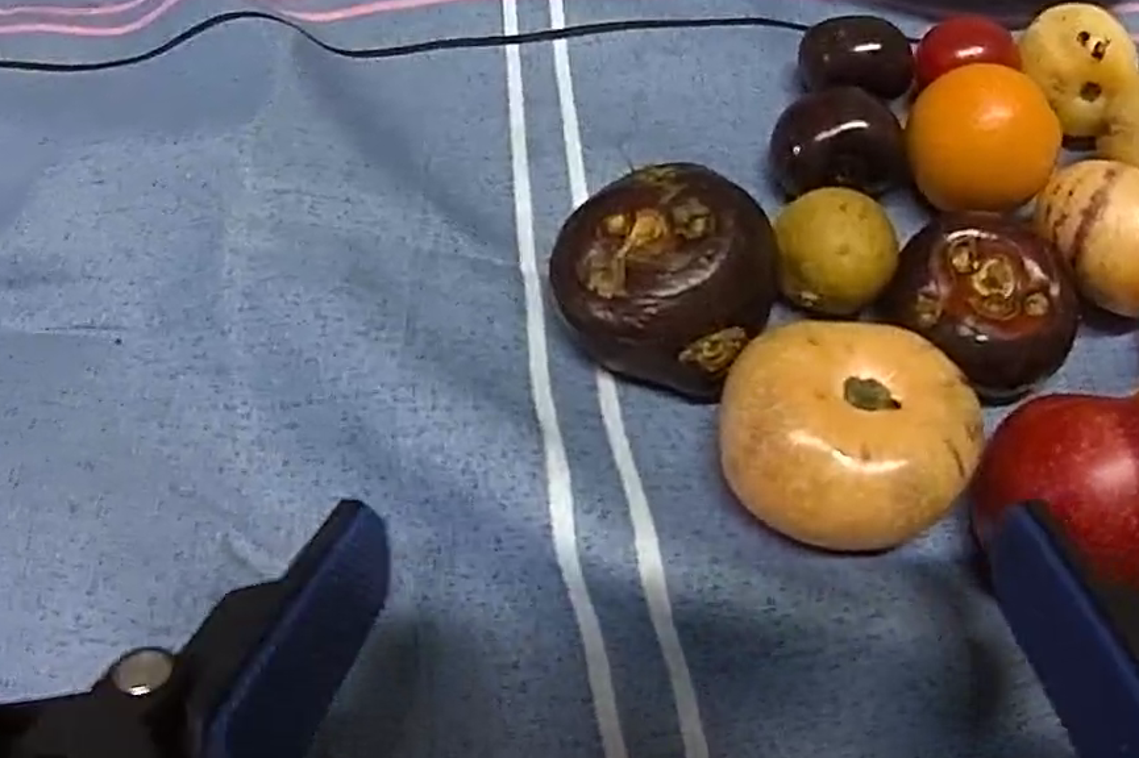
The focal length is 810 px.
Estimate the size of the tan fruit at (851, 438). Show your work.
Actual span: about 4.0 cm
Edge pixels: (851, 321), (851, 552)
Span in pixels = 552 - 321 = 231 px
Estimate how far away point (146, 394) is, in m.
0.14
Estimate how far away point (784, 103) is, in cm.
21.0
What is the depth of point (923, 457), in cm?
12.5
